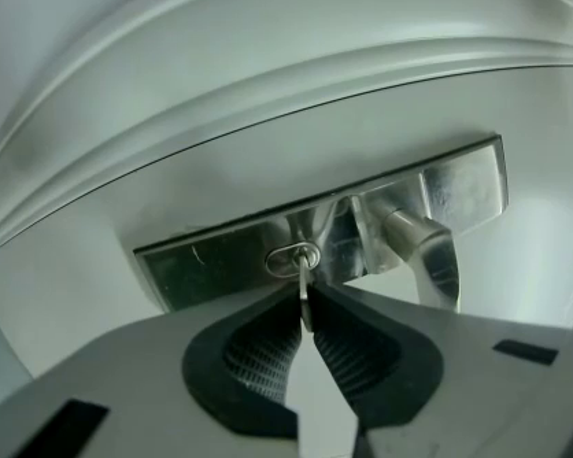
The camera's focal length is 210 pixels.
Query: For the log: distance between the silver lock plate at 203,265 and the spot at pixel 491,228 in centimetres? No need to be exact. Tell me briefly. Don't guess: give "None" if it isn't shown.
Result: 25 cm or so.
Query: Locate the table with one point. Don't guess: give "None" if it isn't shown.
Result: None
Query: Can the camera see the lever handle right now? (Y/N)
Result: Y
